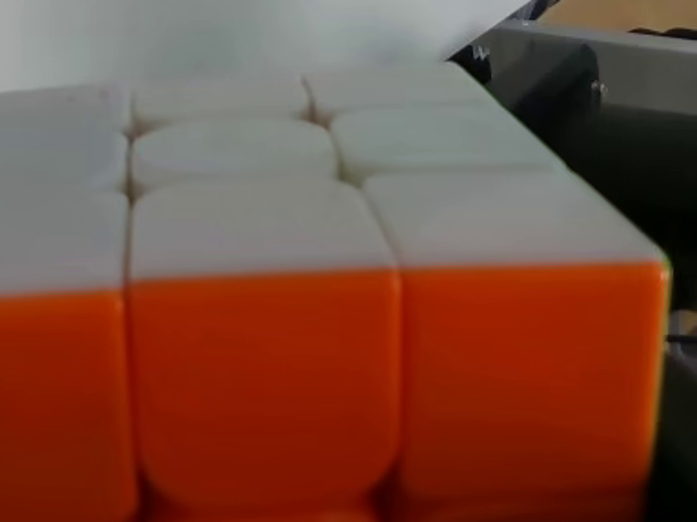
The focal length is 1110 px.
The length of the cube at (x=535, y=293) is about 2 cm.
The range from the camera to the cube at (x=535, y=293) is 7 cm.
